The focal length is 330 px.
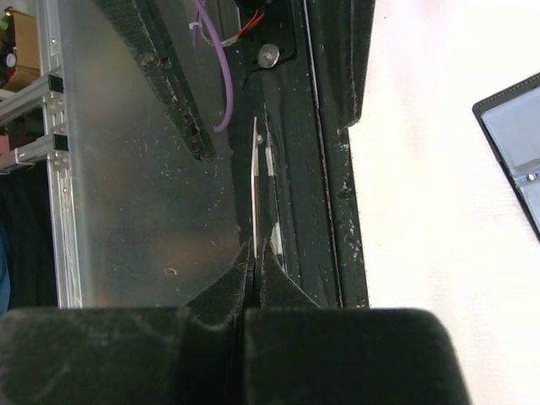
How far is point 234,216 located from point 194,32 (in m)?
0.266

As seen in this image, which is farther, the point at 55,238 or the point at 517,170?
the point at 55,238

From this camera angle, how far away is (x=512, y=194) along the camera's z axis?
28.8 cm

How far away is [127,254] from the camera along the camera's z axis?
55.3cm

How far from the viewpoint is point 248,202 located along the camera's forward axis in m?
0.427

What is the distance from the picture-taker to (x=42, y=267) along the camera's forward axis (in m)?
0.801

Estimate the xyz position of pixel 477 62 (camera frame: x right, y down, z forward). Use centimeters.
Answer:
(18.8, -13.0, 30.0)

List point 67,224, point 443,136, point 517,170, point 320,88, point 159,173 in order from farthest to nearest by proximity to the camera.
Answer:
1. point 67,224
2. point 159,173
3. point 320,88
4. point 443,136
5. point 517,170

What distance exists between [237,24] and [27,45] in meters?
1.680

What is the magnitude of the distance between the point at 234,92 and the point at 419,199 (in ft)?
0.866

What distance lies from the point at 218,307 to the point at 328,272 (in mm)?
314

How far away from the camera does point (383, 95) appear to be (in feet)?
1.121

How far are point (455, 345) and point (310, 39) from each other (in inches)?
14.17

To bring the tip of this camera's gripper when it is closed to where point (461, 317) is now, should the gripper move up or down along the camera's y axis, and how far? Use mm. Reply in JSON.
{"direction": "down", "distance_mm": 87}

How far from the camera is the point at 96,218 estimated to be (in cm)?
59.6

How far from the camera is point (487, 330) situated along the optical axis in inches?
11.77

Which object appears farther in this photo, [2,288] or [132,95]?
[2,288]

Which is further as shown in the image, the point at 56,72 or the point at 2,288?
the point at 2,288

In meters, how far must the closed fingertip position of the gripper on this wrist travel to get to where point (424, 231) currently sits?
0.235

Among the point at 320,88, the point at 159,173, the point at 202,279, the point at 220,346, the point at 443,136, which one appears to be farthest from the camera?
the point at 159,173

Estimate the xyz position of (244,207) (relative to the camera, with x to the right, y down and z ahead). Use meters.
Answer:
(-0.036, 0.005, 0.431)

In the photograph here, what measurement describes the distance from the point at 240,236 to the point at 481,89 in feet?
1.009

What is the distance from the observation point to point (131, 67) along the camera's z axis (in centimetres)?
54.1

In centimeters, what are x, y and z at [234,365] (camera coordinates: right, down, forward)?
(-0.6, 2.7, 5.5)

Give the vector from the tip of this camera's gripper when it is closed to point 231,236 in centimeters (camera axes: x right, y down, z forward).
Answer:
(-4.8, 2.3, 29.3)

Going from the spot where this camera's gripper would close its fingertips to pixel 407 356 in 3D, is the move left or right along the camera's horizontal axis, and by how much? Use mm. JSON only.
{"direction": "right", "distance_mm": 19}

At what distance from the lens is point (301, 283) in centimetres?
39.3
